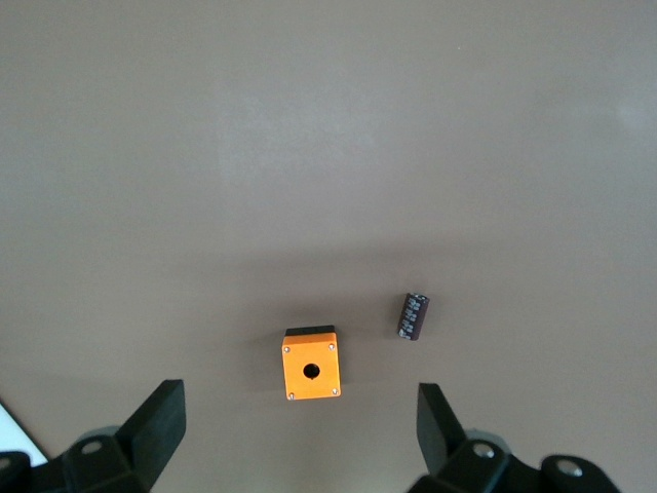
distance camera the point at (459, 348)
22.9 inches
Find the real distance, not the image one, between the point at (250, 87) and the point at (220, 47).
2.5 inches
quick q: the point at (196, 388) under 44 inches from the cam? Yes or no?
yes
